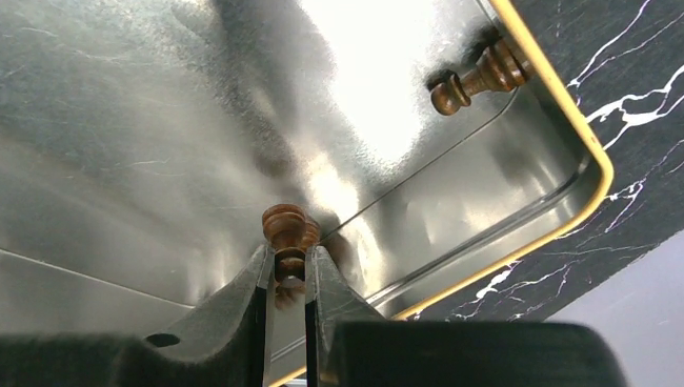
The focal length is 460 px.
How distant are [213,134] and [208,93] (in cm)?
1.6

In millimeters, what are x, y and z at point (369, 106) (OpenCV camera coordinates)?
(9, -29, 153)

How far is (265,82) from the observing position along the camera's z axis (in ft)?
0.454

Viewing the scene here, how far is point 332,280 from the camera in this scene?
0.107 meters

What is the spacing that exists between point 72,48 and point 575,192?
144 mm

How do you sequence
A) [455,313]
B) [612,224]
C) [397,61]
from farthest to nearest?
[455,313]
[612,224]
[397,61]

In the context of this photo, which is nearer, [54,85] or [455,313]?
[54,85]

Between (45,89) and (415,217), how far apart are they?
0.420 feet

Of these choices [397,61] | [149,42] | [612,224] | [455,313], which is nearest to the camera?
[149,42]

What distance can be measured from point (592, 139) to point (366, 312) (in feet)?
0.218

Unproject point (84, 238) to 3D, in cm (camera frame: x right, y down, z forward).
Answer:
(-10.0, 1.7, 17.1)

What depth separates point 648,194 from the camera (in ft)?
0.780

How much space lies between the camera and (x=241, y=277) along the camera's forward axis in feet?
0.355

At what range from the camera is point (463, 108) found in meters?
0.162

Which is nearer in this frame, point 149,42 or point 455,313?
point 149,42

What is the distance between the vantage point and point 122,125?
13.9 centimetres

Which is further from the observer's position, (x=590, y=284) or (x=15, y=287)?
(x=590, y=284)

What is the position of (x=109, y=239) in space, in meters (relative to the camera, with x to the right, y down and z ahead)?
(-0.092, 0.018, 0.175)

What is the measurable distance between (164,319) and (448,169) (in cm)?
14.7

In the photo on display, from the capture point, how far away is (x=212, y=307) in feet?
0.295

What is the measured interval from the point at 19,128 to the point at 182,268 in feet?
0.295

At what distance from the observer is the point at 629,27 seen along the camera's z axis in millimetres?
159

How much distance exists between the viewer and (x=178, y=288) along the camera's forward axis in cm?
20.9
